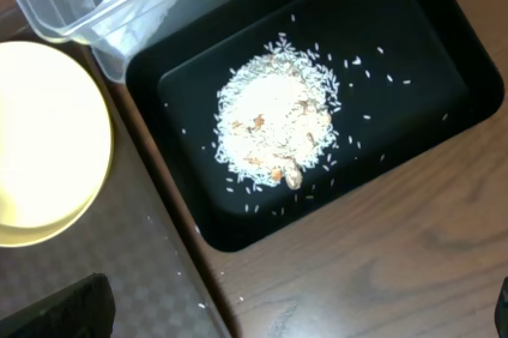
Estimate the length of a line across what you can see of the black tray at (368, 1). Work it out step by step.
Actual size ≈ 27.8 cm
Opposite edges: (166, 161), (456, 6)
Size in pixels = √((456 - 166)² + (161 - 6)²) = 329 px
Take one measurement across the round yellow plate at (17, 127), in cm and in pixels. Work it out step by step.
Actual size ≈ 18.7 cm
Opposite edges: (15, 42), (15, 246)
Size in pixels = 246 - 42 = 204 px
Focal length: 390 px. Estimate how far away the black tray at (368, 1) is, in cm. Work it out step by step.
Depth = focal length × actual size / size in pixels = 390 × 27.8 / 329 = 33.0 cm
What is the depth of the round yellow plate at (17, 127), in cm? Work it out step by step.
Depth = focal length × actual size / size in pixels = 390 × 18.7 / 204 = 35.8 cm
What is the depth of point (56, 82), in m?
0.36
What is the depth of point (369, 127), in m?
0.34
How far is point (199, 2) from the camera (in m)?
0.34
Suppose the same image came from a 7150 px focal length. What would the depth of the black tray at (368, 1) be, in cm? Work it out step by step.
Depth = focal length × actual size / size in pixels = 7150 × 27.8 / 329 = 604.2 cm
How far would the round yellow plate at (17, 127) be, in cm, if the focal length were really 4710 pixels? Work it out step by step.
Depth = focal length × actual size / size in pixels = 4710 × 18.7 / 204 = 431.8 cm
